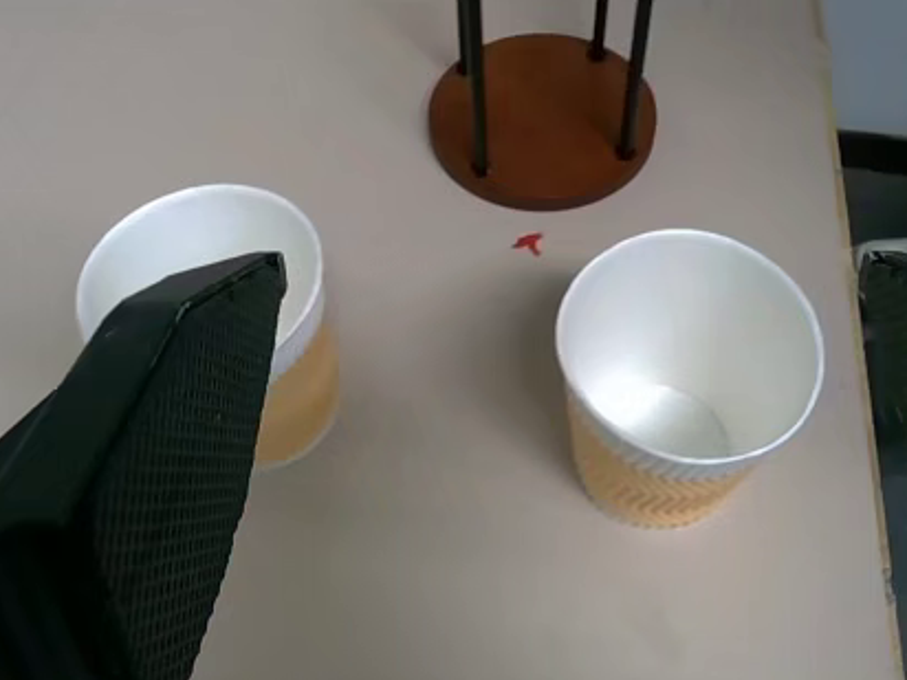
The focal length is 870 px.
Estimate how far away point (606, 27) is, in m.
0.435
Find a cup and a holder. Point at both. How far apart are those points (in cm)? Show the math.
Cup: at (687, 335), depth: about 28.8 cm
Holder: at (564, 137), depth: about 38.6 cm
Gap in the image plane: about 8.2 cm
Depth gap = 38.6 - 28.8 = 9.8 cm
Distance = sqrt(gap in the image plane^2 + depth gap^2) = sqrt(8.2^2 + 9.8^2) = 12.8 cm
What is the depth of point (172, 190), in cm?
38.6
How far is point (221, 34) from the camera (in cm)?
44.5
